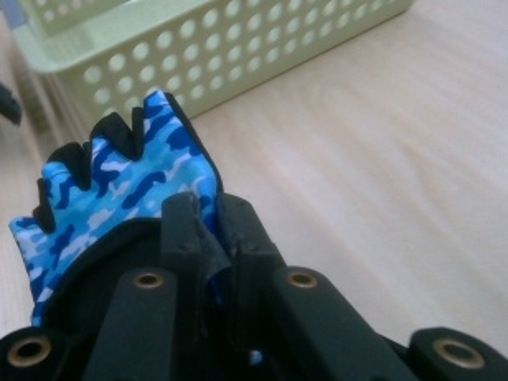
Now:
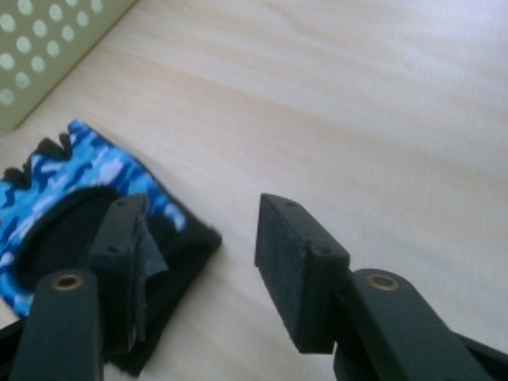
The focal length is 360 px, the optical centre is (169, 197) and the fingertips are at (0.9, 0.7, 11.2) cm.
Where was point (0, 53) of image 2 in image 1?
[129, 96]
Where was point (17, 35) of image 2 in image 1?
[150, 85]
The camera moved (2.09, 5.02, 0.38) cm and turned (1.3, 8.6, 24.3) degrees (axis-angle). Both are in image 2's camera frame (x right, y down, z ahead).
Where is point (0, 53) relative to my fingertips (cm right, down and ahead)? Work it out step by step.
Same point in image 1: (129, 96)
Lens distortion: small
Corrected for the turn = (129, 96) rotated by (-1.3, -8.6, -24.3) degrees = (37, 139)
Parallax in y = 139 − 53 = 86 px
Pixels from centre = 139 − 197 = -58 px
Depth = (focal length × move down − pixels from centre × move ahead) ÷ parallax = (360 × 5.02 − (-58) × 0.38) ÷ 86 = (1807.2 − (-22.04)) ÷ 86 = 1829.24 ÷ 86 = 21.3 cm
Right of the camera = (x − centre x) × depth ÷ focal length = (0 − 169) × 21.3 ÷ 360 = -10.0 cm
Down from the camera = (y − centre y) × depth ÷ focal length = (53 − 197) × 21.3 ÷ 360 = -8.5 cm
From the fingertips = (right, down, depth) − fingertips = (-10.0, -8.5, 21.3) − (0.9, 0.7, 11.2) = (-10.9, -9.2, 10.1) cm
If I closed now, would that point be between the fingertips? no
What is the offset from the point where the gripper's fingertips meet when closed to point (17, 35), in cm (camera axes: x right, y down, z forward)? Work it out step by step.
Same point in image 1: (150, 85)
Lens distortion: small
Corrected for the turn = (150, 85) rotated by (-1.3, -8.6, -24.3) degrees = (53, 120)
Parallax in y = 120 − 35 = 85 px
Pixels from centre = 120 − 197 = -77 px
Depth = (focal length × move down − pixels from centre × move ahead) ÷ parallax = (360 × 5.02 − (-77) × 0.38) ÷ 85 = (1807.2 − (-29.26)) ÷ 85 = 1836.46 ÷ 85 = 21.6 cm
Right of the camera = (x − centre x) × depth ÷ focal length = (17 − 169) × 21.6 ÷ 360 = -9.1 cm
Down from the camera = (y − centre y) × depth ÷ focal length = (35 − 197) × 21.6 ÷ 360 = -9.7 cm
From the fingertips = (right, down, depth) − fingertips = (-9.1, -9.7, 21.6) − (0.9, 0.7, 11.2) = (-10.0, -10.4, 10.4) cm
If I closed now, would that point be between the fingertips? no
